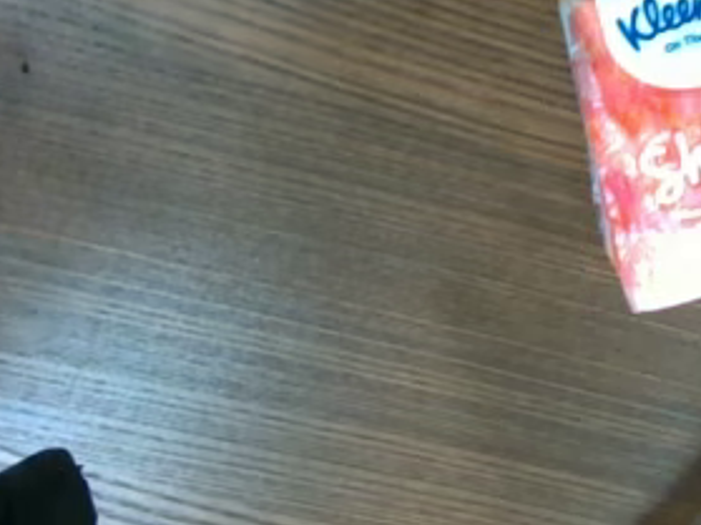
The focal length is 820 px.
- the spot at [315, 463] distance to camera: 239 mm
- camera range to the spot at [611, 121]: 170 mm
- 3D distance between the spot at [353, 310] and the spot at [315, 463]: 47 mm
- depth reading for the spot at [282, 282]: 224 mm
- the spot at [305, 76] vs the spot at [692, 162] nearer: The spot at [692, 162]
